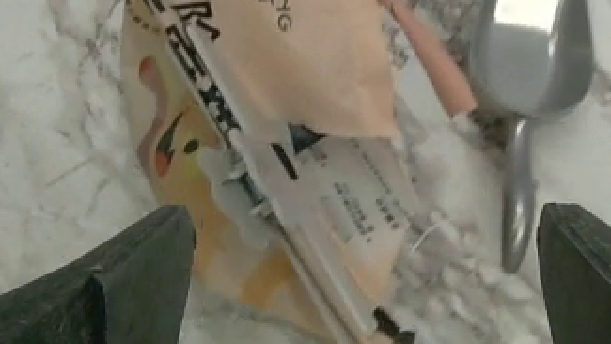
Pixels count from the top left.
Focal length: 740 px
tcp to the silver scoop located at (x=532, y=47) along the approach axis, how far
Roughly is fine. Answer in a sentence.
Counting only the direction the gripper points, the silver scoop located at (x=532, y=47) is ahead of the jaw tips by 28 cm.
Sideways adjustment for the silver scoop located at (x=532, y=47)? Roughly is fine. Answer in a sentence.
The lateral offset of the silver scoop located at (x=532, y=47) from the gripper fingertips is 10 cm to the right.
